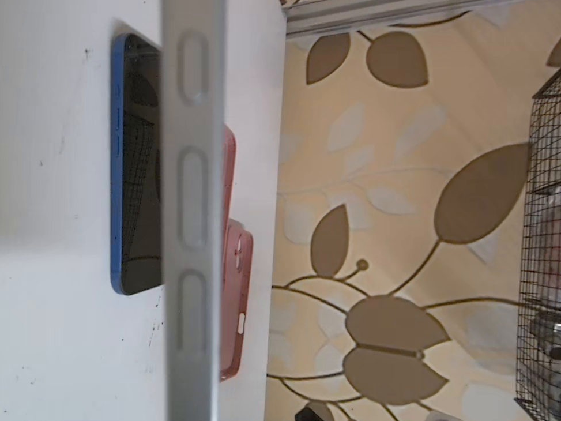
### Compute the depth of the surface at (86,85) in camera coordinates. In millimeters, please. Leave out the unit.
192

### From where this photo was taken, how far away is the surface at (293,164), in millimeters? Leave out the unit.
673

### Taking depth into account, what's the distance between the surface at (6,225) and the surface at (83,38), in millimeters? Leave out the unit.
102

